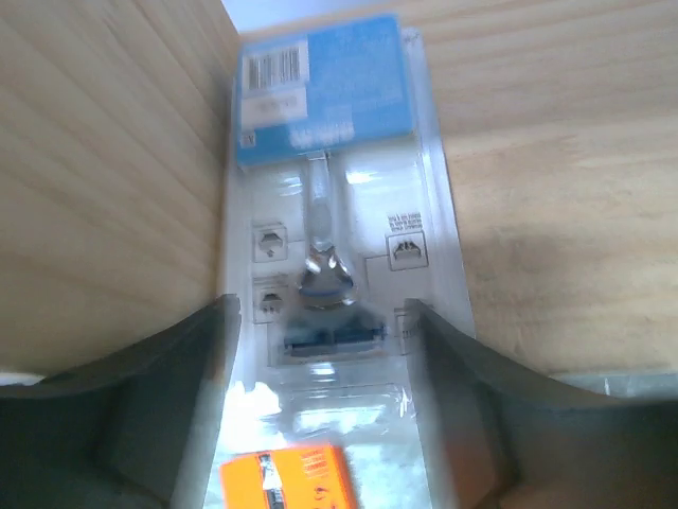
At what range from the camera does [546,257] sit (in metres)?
0.16

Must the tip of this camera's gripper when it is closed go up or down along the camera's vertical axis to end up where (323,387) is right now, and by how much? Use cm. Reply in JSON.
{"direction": "down", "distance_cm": 3.5}

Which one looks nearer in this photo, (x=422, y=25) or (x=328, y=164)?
(x=328, y=164)

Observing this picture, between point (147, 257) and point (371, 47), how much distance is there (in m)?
0.14

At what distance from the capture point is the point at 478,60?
0.20 m

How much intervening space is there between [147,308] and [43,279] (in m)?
0.04

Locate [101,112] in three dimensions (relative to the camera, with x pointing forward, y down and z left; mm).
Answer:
(124, -44, 72)

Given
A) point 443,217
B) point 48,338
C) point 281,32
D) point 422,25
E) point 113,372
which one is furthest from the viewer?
point 281,32

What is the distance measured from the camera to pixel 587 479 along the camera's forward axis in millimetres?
46

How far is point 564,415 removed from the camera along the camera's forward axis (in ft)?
0.15

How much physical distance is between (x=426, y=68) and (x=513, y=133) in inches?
2.14

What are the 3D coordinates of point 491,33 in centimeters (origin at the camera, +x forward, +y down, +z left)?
(20.3, -11.1, -7.6)

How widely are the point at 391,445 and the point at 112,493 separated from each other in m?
0.31

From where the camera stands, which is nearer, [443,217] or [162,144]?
[162,144]

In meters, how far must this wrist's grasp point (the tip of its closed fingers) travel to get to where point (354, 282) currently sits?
0.03

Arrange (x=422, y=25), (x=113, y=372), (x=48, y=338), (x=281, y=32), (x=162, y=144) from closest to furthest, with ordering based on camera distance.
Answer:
(x=113, y=372) → (x=48, y=338) → (x=162, y=144) → (x=422, y=25) → (x=281, y=32)

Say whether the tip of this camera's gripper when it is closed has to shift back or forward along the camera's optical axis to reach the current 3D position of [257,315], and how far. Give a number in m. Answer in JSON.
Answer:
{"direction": "forward", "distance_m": 0.030}

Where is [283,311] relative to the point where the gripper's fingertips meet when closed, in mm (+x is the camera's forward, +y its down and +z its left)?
(27, 5, 17)

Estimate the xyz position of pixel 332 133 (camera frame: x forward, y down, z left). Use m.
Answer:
(0.182, -0.054, 0.002)

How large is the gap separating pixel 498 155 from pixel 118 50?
0.15 m

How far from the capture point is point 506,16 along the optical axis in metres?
0.20

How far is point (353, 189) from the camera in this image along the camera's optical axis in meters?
0.19

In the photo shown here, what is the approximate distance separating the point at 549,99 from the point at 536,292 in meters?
0.09

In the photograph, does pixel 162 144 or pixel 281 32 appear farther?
pixel 281 32

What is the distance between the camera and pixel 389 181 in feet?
0.61

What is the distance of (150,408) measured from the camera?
8.0cm

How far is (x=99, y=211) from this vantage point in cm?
12.2
